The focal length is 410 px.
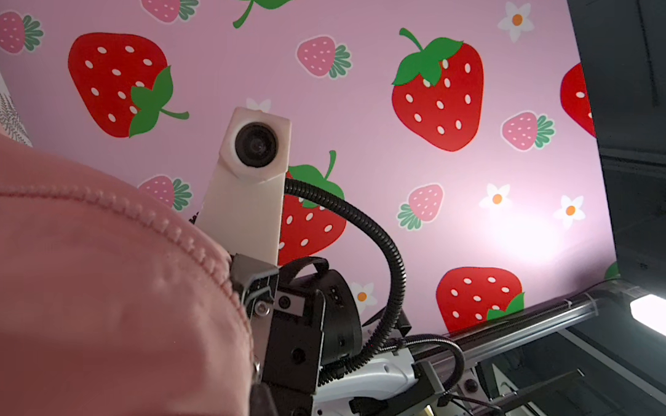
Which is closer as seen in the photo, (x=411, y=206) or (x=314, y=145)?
(x=314, y=145)

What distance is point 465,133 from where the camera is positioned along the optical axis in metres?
0.795

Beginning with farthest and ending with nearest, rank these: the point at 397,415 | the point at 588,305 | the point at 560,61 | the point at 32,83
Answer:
the point at 588,305 > the point at 560,61 > the point at 32,83 > the point at 397,415

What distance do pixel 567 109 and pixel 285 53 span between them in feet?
1.667

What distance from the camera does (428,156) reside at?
792 millimetres

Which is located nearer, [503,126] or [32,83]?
[32,83]

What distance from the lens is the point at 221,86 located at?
26.79 inches

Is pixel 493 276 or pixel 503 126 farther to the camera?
pixel 493 276

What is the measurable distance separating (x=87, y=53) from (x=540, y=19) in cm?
77.9

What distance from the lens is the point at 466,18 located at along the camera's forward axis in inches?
29.40

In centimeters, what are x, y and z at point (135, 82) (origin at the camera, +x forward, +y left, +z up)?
(64.4, 34.1, 20.1)

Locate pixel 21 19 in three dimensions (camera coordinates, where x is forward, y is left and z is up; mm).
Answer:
(577, 519, 294)

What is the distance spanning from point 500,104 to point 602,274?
0.378 metres

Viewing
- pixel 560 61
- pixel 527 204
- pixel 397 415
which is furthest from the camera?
pixel 527 204

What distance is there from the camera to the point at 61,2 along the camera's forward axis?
1.925ft

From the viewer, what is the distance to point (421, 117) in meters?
0.772

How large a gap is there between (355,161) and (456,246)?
0.249 metres

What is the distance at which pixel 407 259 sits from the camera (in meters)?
0.835

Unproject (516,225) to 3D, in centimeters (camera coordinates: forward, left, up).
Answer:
(86.3, -32.6, -2.6)

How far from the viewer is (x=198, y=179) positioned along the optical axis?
70.7 centimetres

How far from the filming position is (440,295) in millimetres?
870

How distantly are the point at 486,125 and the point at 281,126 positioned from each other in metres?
0.683

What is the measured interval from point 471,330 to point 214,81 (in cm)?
65.5
